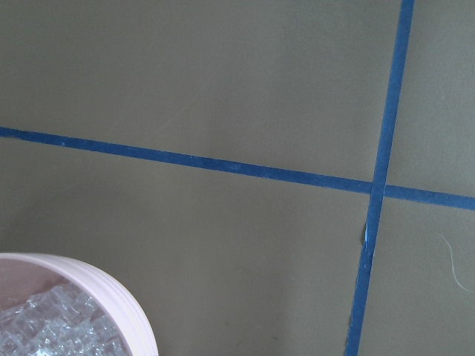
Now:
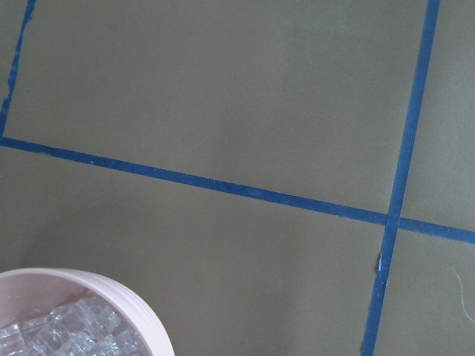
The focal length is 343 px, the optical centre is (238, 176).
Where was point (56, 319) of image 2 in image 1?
[32, 307]
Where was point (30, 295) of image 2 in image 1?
[3, 284]
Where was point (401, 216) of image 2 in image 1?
[386, 183]
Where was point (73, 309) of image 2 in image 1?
[49, 296]
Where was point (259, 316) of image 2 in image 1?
[243, 294]
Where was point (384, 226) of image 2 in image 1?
[369, 195]
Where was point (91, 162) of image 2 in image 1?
[62, 144]
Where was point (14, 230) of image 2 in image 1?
out of view
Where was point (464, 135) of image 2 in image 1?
[450, 94]
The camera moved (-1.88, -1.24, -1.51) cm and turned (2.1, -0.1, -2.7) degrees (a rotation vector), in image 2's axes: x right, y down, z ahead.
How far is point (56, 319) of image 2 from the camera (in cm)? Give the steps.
Match in image 1: (32, 307)
Lens distortion: small
With the camera's turn undone = (32, 307) rotated by (-2.1, 0.1, 2.7) degrees = (24, 311)
Shift in x = 24 − 56 = -32 px
Pixels from centre = 24 − 238 = -214 px
Depth = (focal length × move right − pixels from centre × move ahead) / shift = (343 × (-1.88) − (-214) × (-1.51)) / (-32) = (-644.84 − 323.14) / (-32) = -967.98 / (-32) = 30.2 cm
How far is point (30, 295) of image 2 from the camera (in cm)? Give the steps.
Match in image 1: (3, 284)
Lens distortion: small
With the camera's turn undone = (3, 284) rotated by (-2.1, 0.1, 2.7) degrees = (-4, 286)
Shift in x = -4 − 30 = -34 px
Pixels from centre = -4 − 238 = -242 px
Depth = (focal length × move right − pixels from centre × move ahead) / shift = (343 × (-1.88) − (-242) × (-1.51)) / (-34) = (-644.84 − 365.42) / (-34) = -1010.26 / (-34) = 29.7 cm
